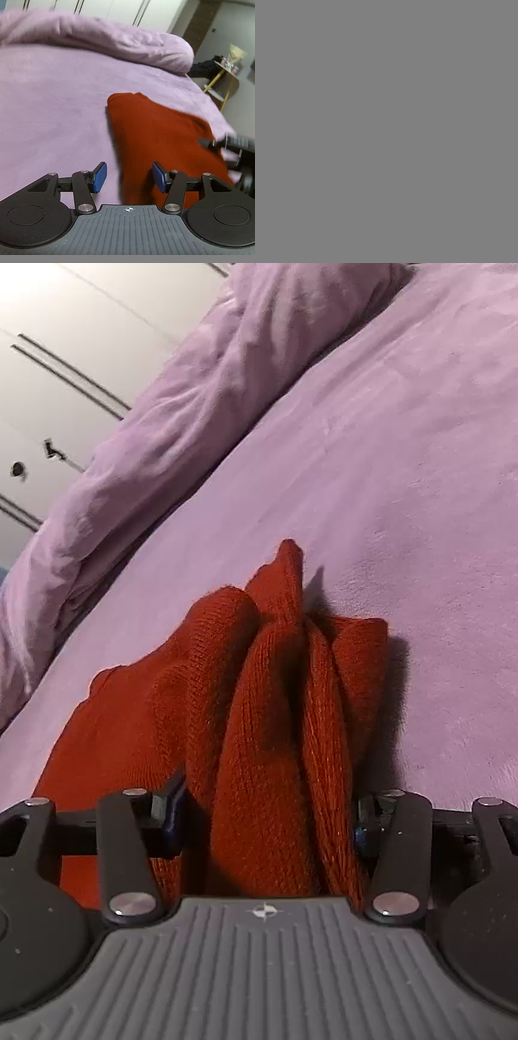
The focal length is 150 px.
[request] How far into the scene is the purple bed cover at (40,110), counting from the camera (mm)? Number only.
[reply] 245
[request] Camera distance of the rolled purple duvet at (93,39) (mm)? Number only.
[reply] 563
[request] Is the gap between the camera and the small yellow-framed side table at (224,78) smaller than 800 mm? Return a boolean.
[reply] false
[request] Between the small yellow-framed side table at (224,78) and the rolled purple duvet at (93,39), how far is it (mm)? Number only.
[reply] 2056
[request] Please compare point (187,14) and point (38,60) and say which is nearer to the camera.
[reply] point (38,60)
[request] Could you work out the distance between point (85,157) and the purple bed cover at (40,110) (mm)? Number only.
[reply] 135
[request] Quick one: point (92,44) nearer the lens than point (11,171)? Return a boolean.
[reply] false
